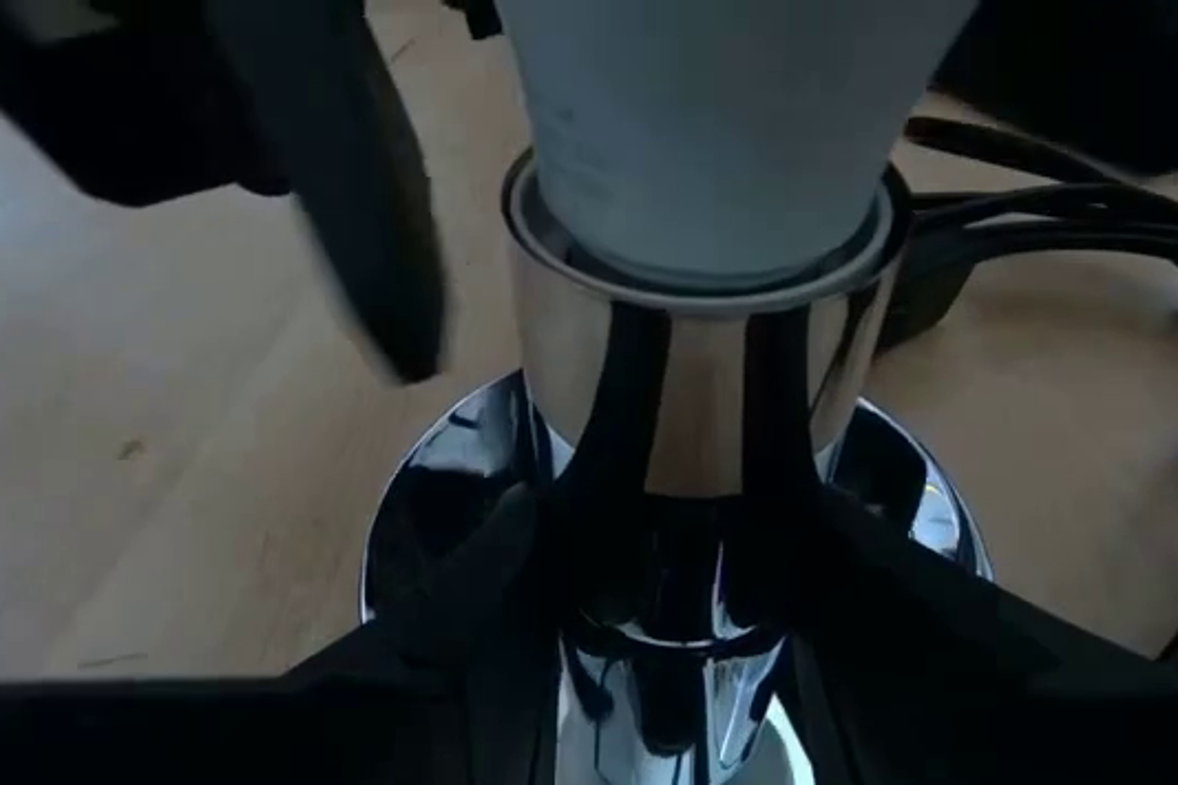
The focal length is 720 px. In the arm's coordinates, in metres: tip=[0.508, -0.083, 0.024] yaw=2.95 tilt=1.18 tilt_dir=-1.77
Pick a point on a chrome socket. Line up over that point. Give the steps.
Chrome socket: pixel (672, 463)
Going straight down, the gripper lands at: (670, 616)
Offset right in the picture: about -0.003 m
Offset up in the picture: about -0.016 m (measured in the arm's xy plane; from this camera angle, the point appears above the landing spot)
Picture right, in the arm's axes = (cos(yaw), sin(yaw)) = (cos(2.95), sin(2.95)) = (-0.982, 0.190)
Picture up, in the arm's axes = (-sin(yaw), cos(yaw)) = (-0.190, -0.982)
Move = offset right * picture right + offset up * picture up = -0.003 * (-0.982, 0.190) + (-0.016) * (-0.190, -0.982) = (0.006, 0.015) m
Target = tip + move = (0.508, -0.083) + (0.006, 0.015) = (0.514, -0.068) m
Distance to move = sqrt(0.006^2 + 0.015^2) = 0.016 m
Already lined up (within 0.02 m)? 0.016 < 0.02, so yes
